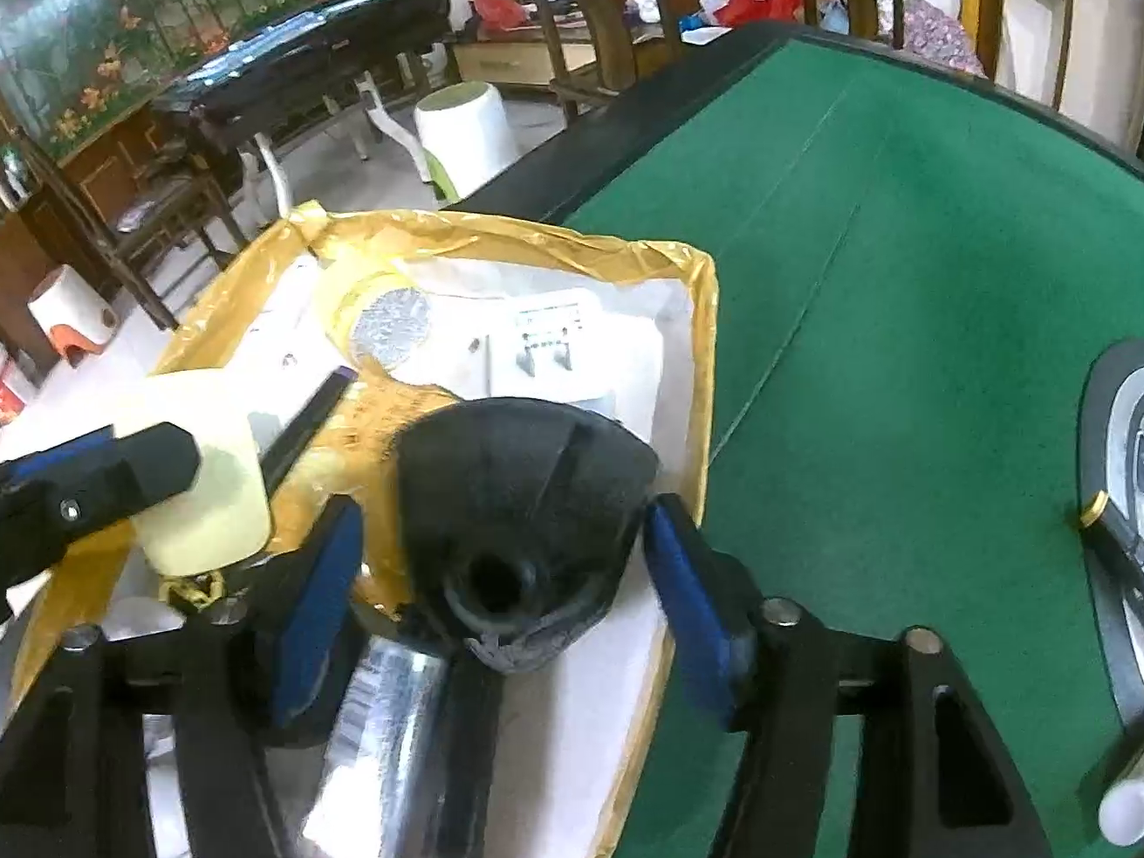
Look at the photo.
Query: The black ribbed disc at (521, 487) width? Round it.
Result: For the black ribbed disc at (521, 487), the width is 5 cm.
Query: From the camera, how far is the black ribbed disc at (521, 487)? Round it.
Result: The z-distance from the camera to the black ribbed disc at (521, 487) is 11 cm.
